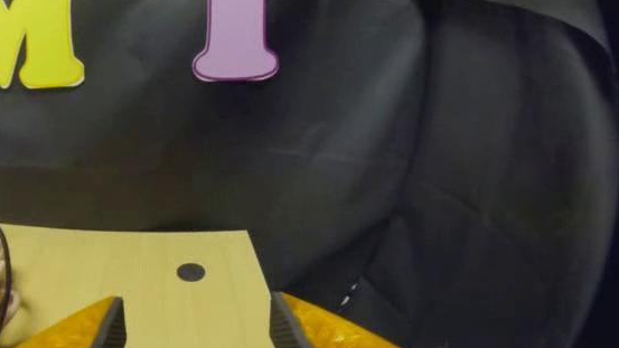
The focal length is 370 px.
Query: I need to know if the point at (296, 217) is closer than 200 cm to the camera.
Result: Yes.
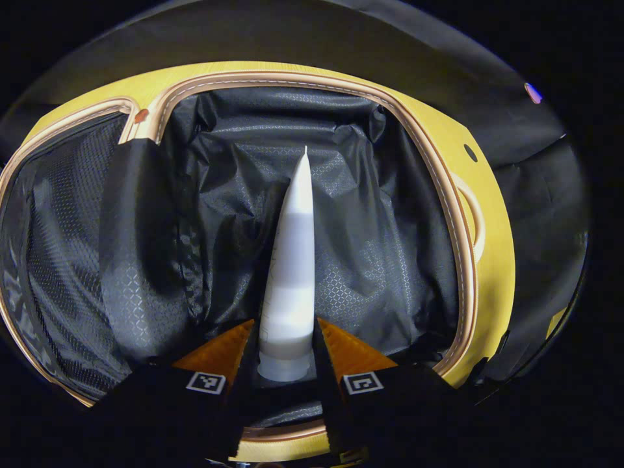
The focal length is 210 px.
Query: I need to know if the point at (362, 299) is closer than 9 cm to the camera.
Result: No.
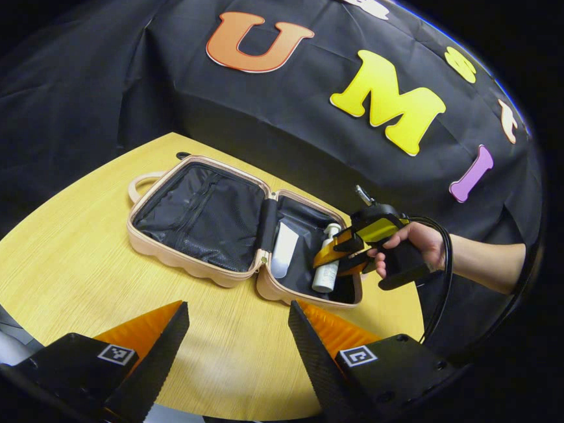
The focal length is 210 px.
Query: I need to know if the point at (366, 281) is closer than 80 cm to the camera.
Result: Yes.
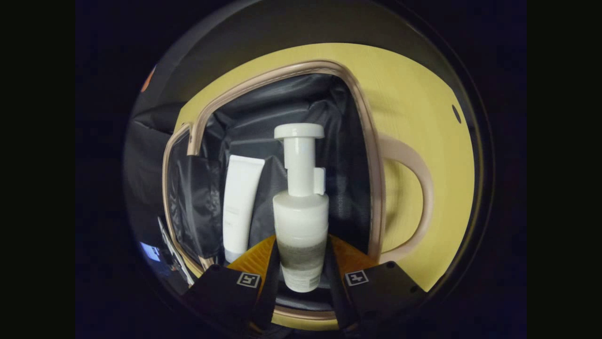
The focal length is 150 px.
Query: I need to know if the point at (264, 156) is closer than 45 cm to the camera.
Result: Yes.
